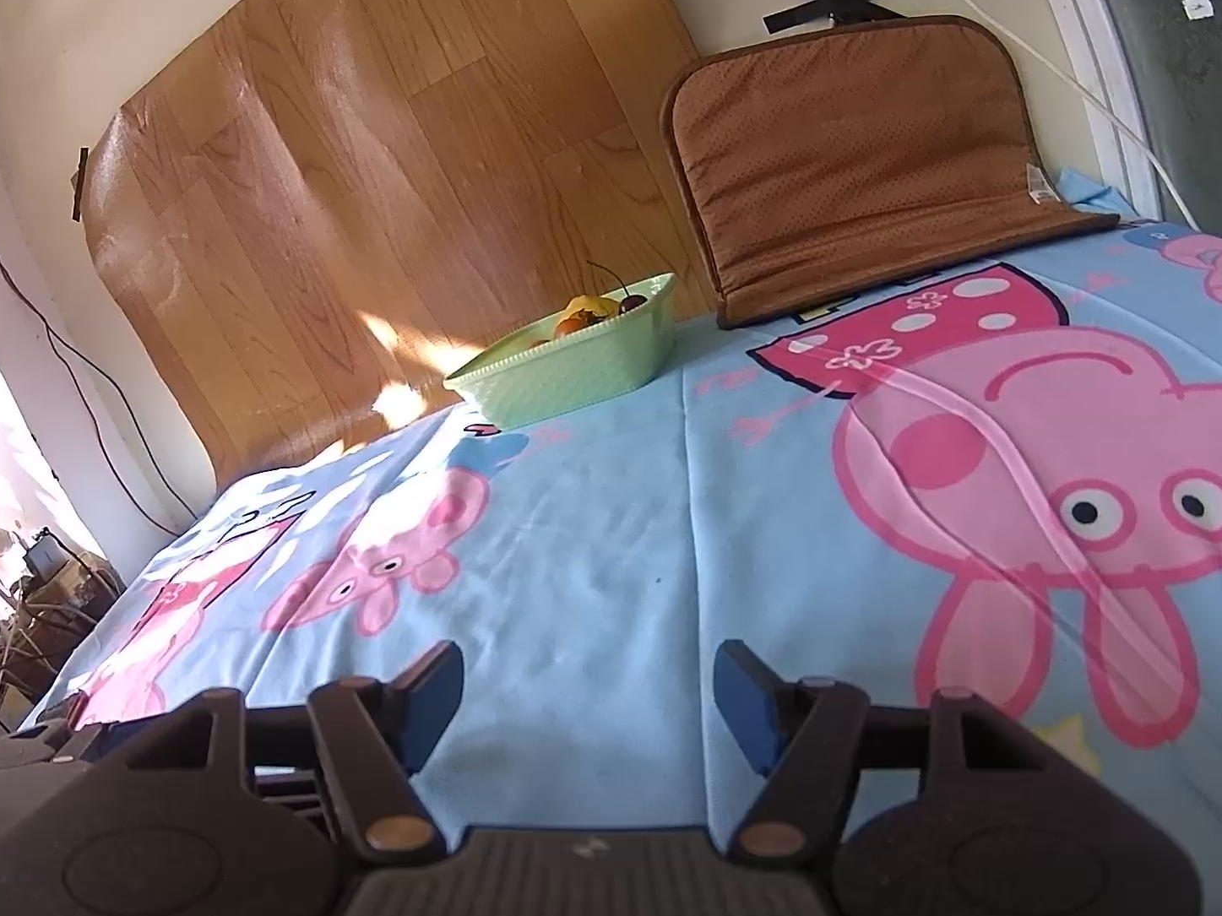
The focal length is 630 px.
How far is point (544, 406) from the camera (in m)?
0.445
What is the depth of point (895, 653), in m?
0.157
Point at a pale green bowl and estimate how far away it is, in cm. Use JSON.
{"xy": [518, 383], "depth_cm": 43.3}
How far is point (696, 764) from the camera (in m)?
0.157
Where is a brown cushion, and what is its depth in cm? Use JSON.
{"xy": [851, 159], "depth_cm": 47.5}
